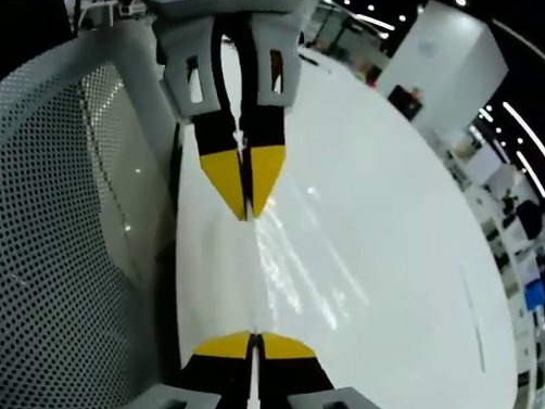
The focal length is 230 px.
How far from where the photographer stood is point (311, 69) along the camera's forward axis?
2.913ft

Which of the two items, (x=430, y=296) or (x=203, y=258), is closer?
(x=203, y=258)

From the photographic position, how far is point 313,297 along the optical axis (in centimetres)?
21.4

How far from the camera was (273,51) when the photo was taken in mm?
111

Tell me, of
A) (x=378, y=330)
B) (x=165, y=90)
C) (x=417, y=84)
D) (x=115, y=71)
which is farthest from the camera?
(x=417, y=84)

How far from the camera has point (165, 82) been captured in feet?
0.342

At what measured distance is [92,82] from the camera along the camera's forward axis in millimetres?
125

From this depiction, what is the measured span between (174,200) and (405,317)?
1.079 ft

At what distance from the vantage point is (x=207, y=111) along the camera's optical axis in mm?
115

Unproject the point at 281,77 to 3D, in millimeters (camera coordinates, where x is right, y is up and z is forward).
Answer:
(7, 74, 119)

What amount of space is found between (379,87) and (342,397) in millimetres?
3041

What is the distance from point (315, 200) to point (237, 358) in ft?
0.829

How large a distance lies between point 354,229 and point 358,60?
496.9 centimetres

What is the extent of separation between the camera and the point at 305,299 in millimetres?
209

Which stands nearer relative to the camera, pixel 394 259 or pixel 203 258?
pixel 203 258

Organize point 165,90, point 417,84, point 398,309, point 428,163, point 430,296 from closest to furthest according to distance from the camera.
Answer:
point 165,90
point 398,309
point 430,296
point 428,163
point 417,84

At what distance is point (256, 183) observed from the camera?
0.445ft

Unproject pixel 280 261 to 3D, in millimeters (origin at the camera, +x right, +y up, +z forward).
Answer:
(9, -57, 224)

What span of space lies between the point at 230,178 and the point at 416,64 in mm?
2855

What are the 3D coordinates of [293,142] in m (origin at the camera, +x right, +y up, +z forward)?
(0.037, 0.105, 0.379)

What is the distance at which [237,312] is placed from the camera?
175mm

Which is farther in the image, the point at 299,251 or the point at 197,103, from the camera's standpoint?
the point at 299,251

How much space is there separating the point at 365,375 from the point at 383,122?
900 millimetres
